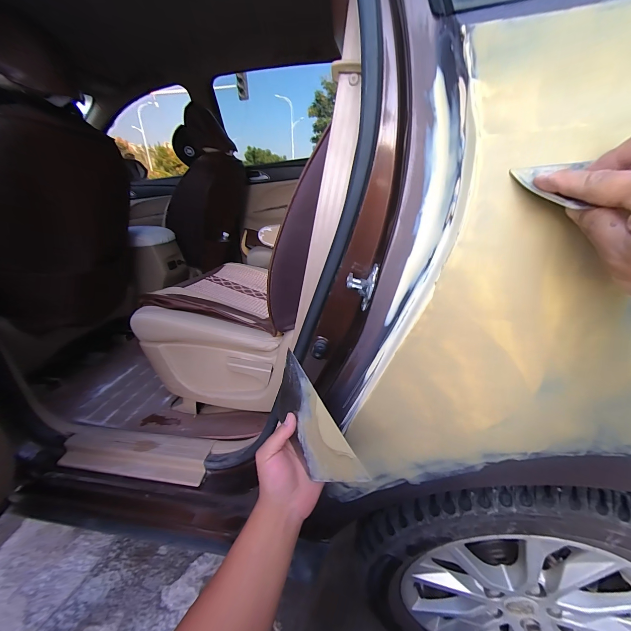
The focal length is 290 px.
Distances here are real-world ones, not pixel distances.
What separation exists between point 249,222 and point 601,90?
6.092ft

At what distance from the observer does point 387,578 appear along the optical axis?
1.820ft

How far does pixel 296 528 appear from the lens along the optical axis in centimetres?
35.6

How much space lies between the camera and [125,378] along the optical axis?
3.626ft

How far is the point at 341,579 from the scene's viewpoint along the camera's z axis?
2.686 feet

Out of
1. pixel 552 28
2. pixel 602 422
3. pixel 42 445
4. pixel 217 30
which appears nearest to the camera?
pixel 552 28

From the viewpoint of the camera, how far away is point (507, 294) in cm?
29.5

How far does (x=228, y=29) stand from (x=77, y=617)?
8.510 feet

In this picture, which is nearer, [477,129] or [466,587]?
[477,129]

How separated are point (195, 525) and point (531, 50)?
1.00 metres

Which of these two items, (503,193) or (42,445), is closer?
(503,193)

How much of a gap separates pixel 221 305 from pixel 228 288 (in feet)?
0.63

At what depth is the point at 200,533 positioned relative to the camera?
70.4cm

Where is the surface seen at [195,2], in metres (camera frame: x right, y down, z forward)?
(-0.618, -1.613, 1.475)

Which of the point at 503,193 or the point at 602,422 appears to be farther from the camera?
the point at 602,422

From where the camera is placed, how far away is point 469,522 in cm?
45.4

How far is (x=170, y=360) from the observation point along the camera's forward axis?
763 millimetres

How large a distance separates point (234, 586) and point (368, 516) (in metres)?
0.34

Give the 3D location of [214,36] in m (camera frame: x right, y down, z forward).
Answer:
(-0.562, -1.553, 1.594)

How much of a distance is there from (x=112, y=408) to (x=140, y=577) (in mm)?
510

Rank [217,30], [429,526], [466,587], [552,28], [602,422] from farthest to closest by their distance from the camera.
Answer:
1. [217,30]
2. [466,587]
3. [429,526]
4. [602,422]
5. [552,28]

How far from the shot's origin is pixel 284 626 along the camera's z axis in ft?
2.45

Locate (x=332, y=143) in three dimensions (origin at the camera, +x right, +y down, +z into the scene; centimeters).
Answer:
(2.7, -27.8, 46.3)
